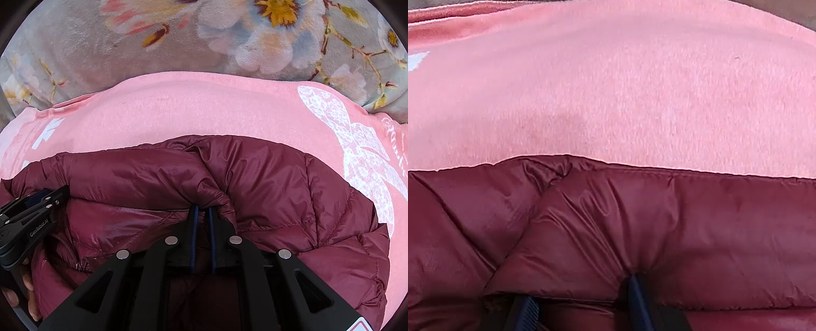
Along the viewing direction, how far away is the spot at x=467, y=4?
23.9 cm
Tell me if the pink blanket at x=582, y=80 is nearer to the camera than 12 cm. Answer yes or no.
No
Compute the depth of the spot at x=604, y=87 in camera coordinates.
16.1 cm
